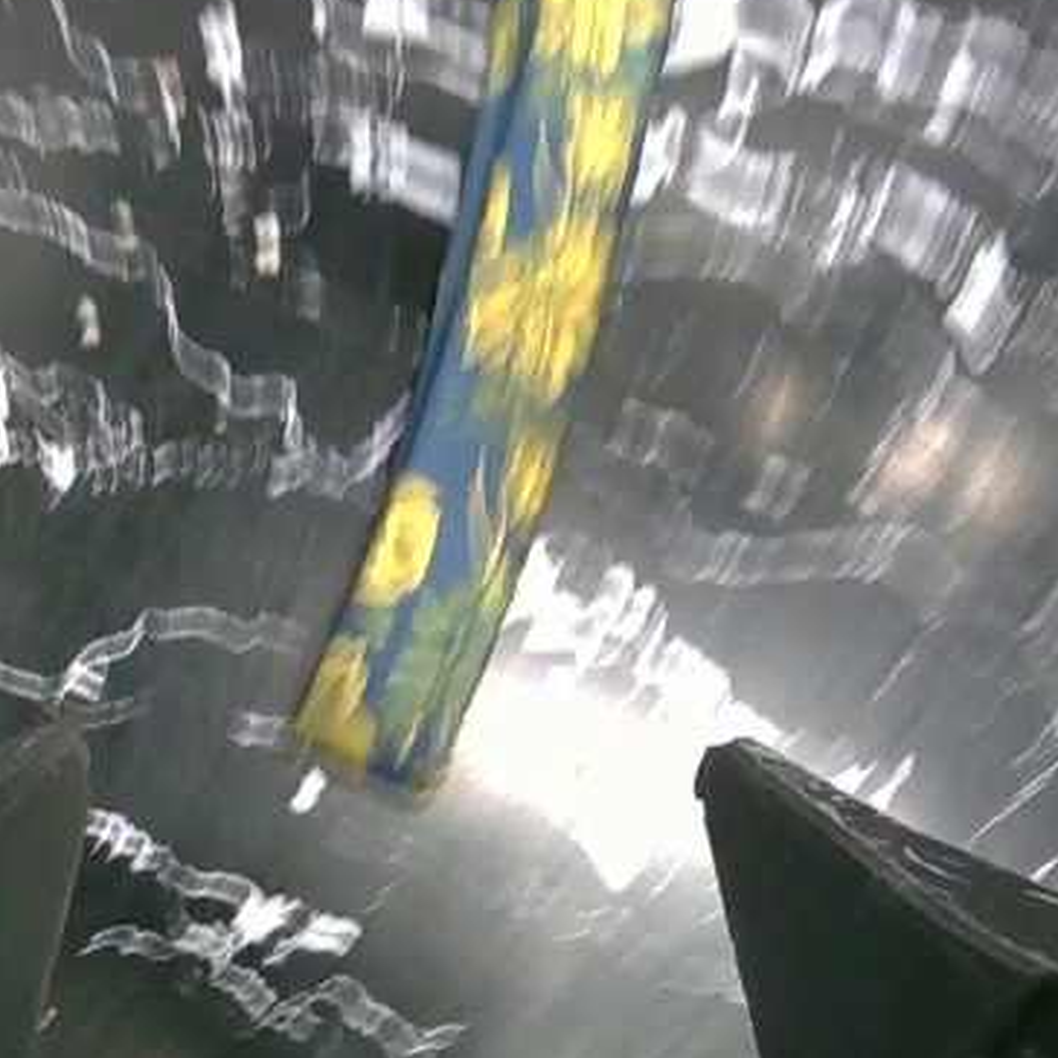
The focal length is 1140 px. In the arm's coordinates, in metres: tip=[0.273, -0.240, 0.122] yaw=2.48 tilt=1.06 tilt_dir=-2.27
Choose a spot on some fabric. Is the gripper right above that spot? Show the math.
Fabric: pixel (582, 10)
Spot straight below the gripper: (372, 797)
Gap right in the image: about 0.048 m
Gap up in the image: about 0.195 m
Image right, in the arm's axes = (cos(yaw), sin(yaw)) = (cos(2.48), sin(2.48)) = (-0.789, 0.614)
Image up, in the arm's axes = (-sin(yaw), cos(yaw)) = (-0.614, -0.789)
Move = gap right * image right + gap up * image up = 0.048 * (-0.789, 0.614) + 0.195 * (-0.614, -0.789) = (-0.158, -0.124) m
Target = tip + move = (0.273, -0.240) + (-0.158, -0.124) = (0.115, -0.364) m
Length of the move = sqrt((-0.158)^2 + (-0.124)^2) = 0.201 m
Lined up (within 0.02 m)? 0.201 >= 0.02, so no
